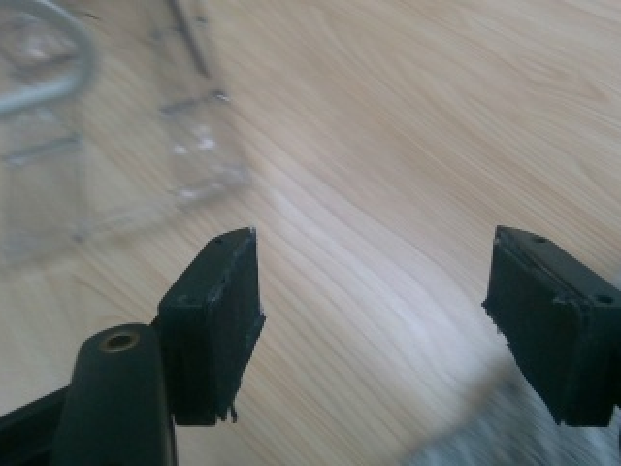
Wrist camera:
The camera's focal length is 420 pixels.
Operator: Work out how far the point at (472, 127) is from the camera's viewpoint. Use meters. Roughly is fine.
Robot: 0.24 m
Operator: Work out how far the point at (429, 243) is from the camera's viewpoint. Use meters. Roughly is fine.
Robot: 0.21 m
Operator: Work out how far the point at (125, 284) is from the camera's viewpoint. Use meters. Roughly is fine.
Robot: 0.23 m
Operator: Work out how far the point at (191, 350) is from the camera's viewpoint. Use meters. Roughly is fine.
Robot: 0.07 m
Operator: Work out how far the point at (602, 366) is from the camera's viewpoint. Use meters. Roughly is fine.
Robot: 0.07 m
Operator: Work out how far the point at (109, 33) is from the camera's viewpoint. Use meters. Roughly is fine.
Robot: 0.32 m
